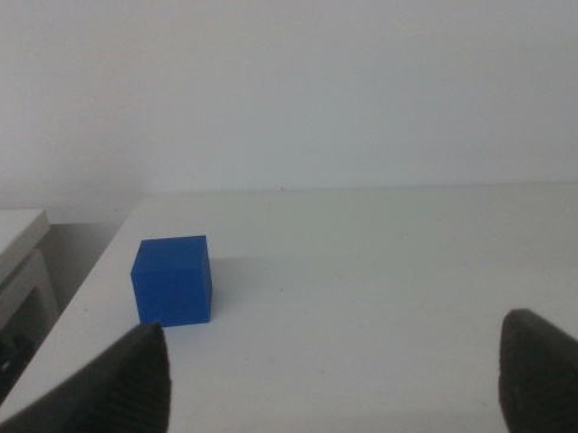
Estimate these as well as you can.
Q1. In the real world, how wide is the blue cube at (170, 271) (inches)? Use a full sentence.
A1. The width across the blue cube at (170, 271) works out to 2.2 inches.

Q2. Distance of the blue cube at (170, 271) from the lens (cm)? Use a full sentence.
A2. The distance from the camera to the blue cube at (170, 271) is 39.6 centimeters.

